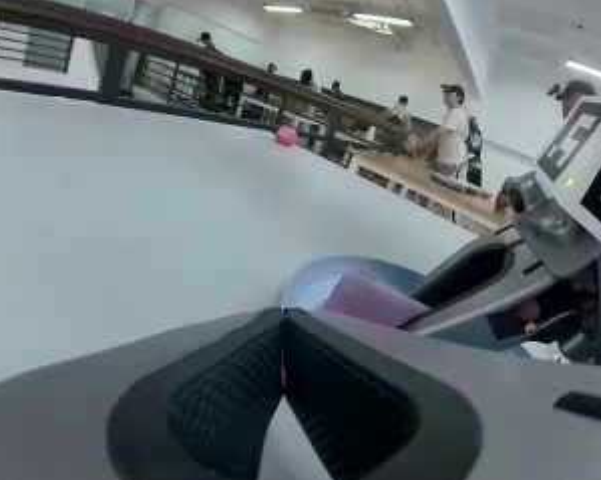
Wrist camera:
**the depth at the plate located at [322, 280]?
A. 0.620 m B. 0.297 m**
B.

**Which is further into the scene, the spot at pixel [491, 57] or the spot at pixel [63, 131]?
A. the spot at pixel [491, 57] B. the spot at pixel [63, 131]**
A.

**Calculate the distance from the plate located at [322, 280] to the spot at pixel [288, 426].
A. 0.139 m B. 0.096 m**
A.

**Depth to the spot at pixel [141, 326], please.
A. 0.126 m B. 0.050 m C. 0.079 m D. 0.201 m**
D.

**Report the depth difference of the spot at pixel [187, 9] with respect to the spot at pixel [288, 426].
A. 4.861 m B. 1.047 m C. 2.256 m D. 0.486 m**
A.

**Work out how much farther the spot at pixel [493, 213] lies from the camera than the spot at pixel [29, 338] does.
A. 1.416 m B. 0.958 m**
A.

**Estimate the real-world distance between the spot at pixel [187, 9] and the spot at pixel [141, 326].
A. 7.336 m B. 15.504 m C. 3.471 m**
A.

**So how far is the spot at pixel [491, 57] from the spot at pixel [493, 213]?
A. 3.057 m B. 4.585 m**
B.

